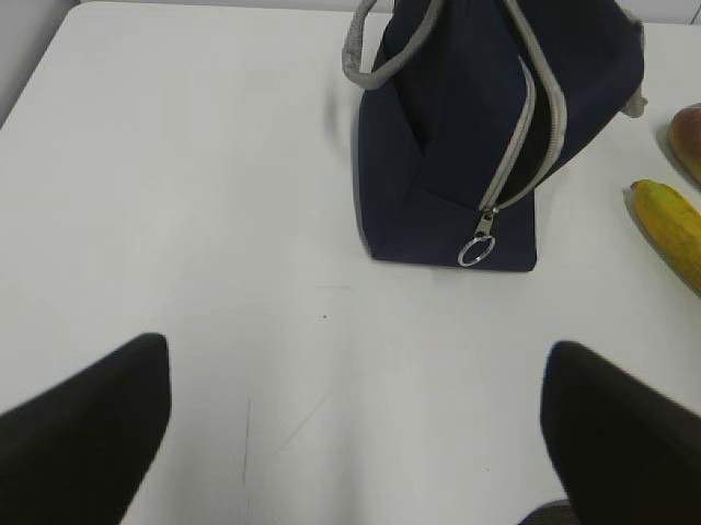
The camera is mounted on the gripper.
In this image, the depth of the point at column 416, row 276 is roughly 431mm.
Comparing the point at column 513, row 441 and the point at column 376, row 141, the more distant object is the point at column 376, row 141.
The distance separating the point at column 103, row 279 and the bag near column 482, row 142 is roughly 294mm.
The bag near column 482, row 142 has a depth from the camera of 320mm.
The point at column 333, row 478 sits 330mm from the camera.
